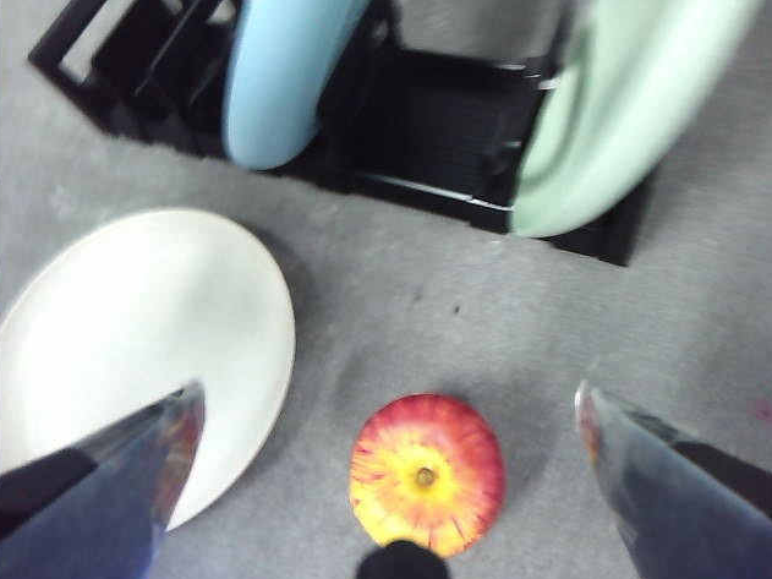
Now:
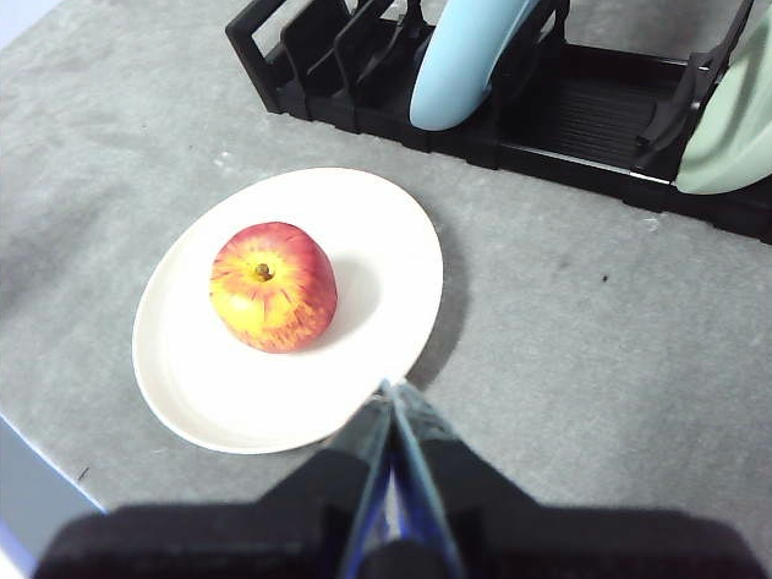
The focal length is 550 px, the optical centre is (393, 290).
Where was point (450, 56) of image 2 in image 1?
[256, 117]
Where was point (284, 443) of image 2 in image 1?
hidden
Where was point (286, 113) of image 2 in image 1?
[122, 136]
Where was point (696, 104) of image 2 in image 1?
[514, 143]
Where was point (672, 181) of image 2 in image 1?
[511, 207]
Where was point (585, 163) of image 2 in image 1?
[429, 190]
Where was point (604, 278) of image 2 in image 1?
[456, 309]
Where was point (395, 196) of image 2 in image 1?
[241, 240]
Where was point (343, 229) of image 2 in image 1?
[192, 276]
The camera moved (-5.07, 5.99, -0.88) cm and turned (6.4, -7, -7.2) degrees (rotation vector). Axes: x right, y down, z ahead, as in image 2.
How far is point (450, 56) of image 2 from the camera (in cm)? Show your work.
In image 1: (256, 117)
Lens distortion: small
Corrected for the turn = (256, 117) rotated by (-6.4, 7, 7.2) degrees = (346, 174)
Disparity in y = 174 − 56 = 118 px
Pixels from centre = 174 − 290 = -116 px
Depth = (focal length × move down − pixels from centre × move ahead) ÷ disparity = (550 × 5.99 − (-116) × (-0.88)) ÷ 118 = (3294.5 − 102.08) ÷ 118 = 3192.42 ÷ 118 = 27.1 cm
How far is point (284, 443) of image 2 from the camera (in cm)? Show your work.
In image 1: hidden, so can't triangulate
Estimated depth ≈ 29.0 cm
